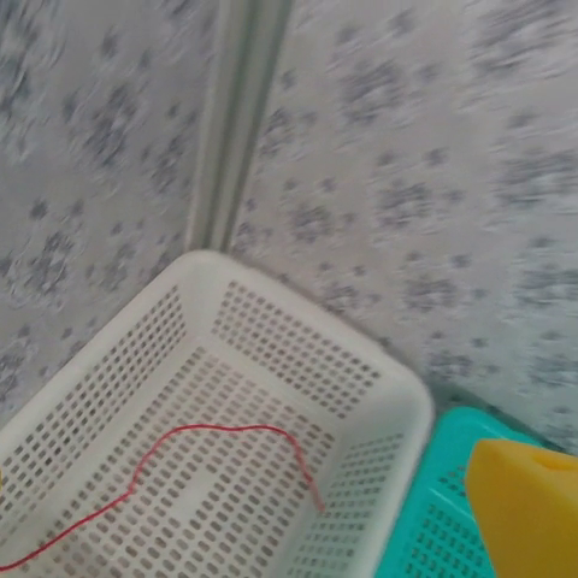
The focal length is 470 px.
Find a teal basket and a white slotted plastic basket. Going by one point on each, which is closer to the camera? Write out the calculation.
Teal basket: at (434, 542), depth ≈ 43.6 cm
White slotted plastic basket: at (214, 346), depth ≈ 51.0 cm
Comparison: 43.6 < 51.0
Closer to the camera: teal basket
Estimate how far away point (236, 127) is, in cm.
36.2
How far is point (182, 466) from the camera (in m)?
0.437
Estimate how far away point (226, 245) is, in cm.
47.6
